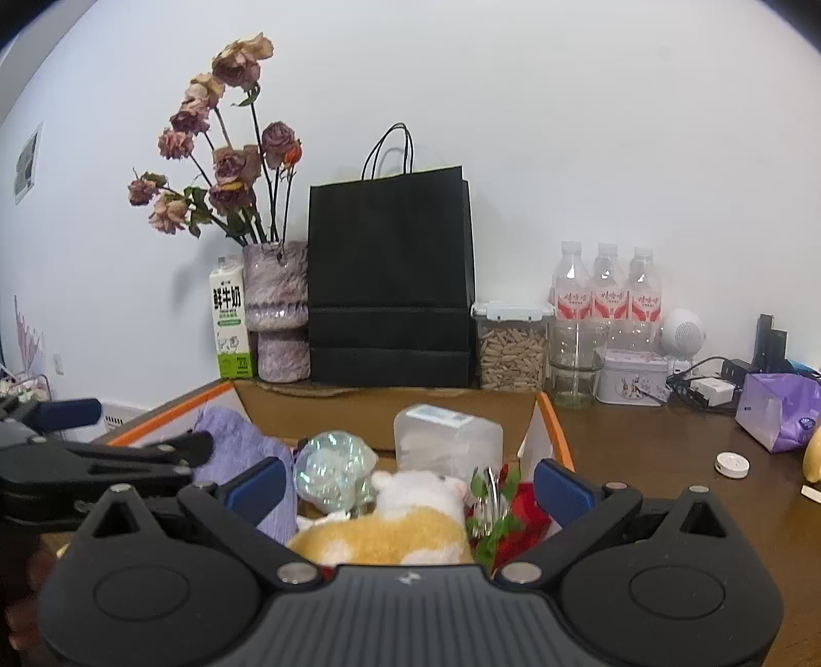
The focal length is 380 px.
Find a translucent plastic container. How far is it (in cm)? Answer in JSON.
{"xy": [434, 438], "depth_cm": 29.4}
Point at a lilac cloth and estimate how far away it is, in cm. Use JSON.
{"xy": [240, 445], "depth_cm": 28.0}
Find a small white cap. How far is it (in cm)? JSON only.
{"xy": [731, 464], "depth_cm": 27.5}
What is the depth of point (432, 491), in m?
0.226
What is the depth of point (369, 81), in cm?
56.4
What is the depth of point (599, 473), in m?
0.319
